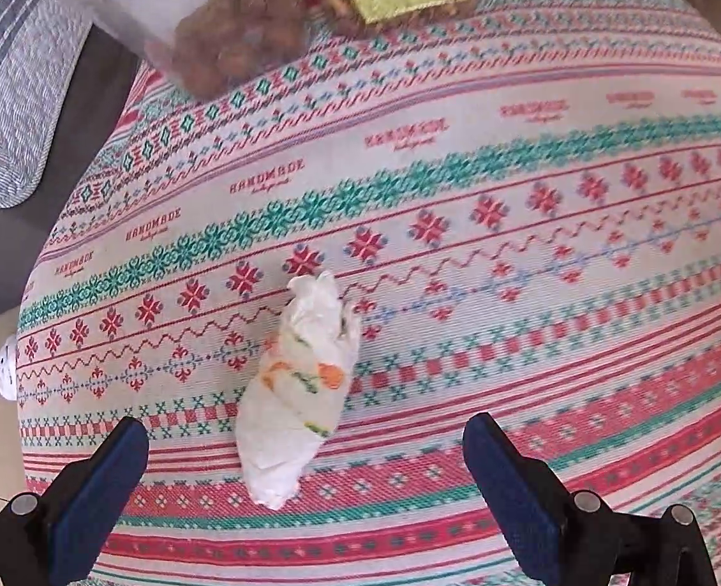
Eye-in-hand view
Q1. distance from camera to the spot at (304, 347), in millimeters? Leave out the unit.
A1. 135

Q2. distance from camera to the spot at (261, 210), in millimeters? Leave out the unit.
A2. 179

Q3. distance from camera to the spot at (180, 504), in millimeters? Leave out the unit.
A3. 154

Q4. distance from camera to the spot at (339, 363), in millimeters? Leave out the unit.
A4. 137

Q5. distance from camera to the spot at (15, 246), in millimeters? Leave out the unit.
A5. 323

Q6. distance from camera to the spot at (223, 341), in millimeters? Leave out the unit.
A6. 169

